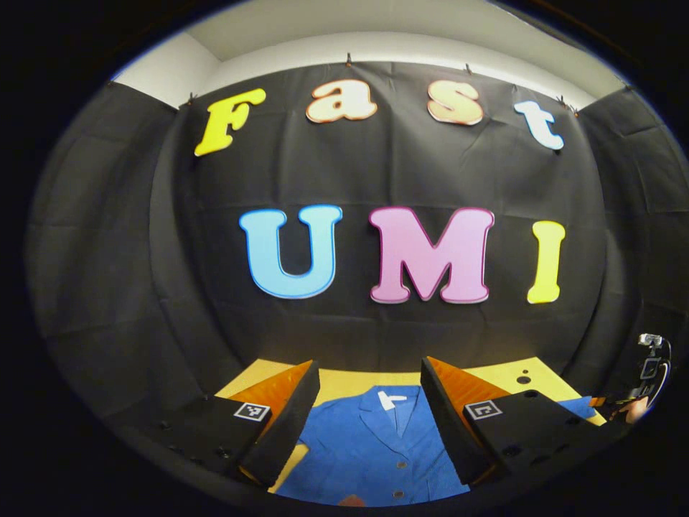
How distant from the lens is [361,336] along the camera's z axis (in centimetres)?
76.0

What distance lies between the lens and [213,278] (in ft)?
2.747

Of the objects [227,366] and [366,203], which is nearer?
[366,203]

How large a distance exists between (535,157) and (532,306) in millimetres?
627

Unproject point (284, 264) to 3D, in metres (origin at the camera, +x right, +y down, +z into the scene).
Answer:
(-0.204, 0.023, 0.762)

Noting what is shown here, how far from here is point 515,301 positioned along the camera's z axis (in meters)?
0.628

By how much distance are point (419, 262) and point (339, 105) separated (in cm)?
67.8

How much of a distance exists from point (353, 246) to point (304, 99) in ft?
2.172

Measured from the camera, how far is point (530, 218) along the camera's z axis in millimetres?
575

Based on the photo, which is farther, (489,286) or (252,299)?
(252,299)

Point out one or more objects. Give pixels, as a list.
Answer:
- blue button-front garment [375, 452]

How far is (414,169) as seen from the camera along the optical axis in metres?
0.632

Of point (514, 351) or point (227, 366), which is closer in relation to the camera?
point (514, 351)

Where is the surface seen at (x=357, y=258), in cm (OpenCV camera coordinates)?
(3.9, -0.1, 71.5)

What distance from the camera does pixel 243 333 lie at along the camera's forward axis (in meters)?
0.866

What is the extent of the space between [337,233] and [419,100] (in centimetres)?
60.8

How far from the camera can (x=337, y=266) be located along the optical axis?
731 millimetres

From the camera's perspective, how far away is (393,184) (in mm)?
650
